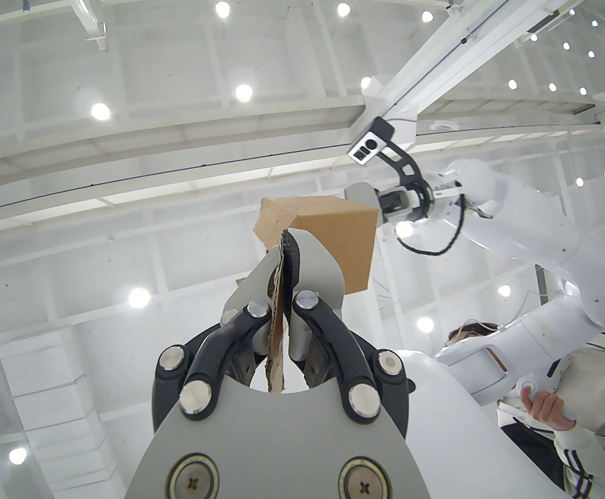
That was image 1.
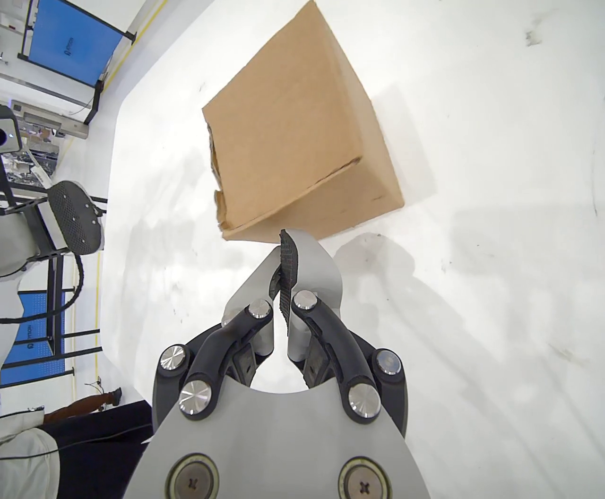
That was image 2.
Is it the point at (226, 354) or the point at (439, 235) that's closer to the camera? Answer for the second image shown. That's the point at (226, 354).
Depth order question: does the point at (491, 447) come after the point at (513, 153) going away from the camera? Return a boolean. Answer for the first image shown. False
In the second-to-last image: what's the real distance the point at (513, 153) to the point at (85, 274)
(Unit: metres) My estimate is 6.9m.
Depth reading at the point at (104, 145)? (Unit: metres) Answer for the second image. The camera is 2.6m from the point at (104, 145).
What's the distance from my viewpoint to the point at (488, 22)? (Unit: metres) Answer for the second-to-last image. That's 2.1m.
